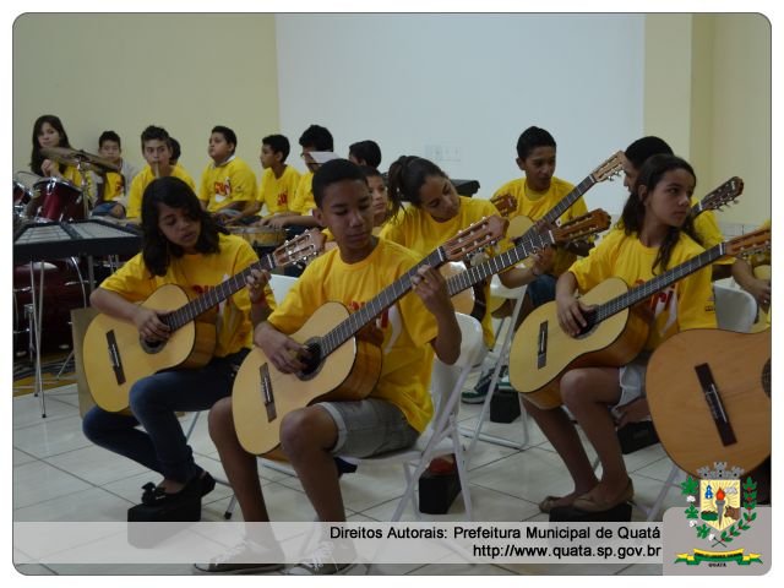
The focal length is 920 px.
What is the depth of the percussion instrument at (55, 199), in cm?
479.3
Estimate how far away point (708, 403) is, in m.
2.182
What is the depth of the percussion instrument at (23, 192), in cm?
523.0
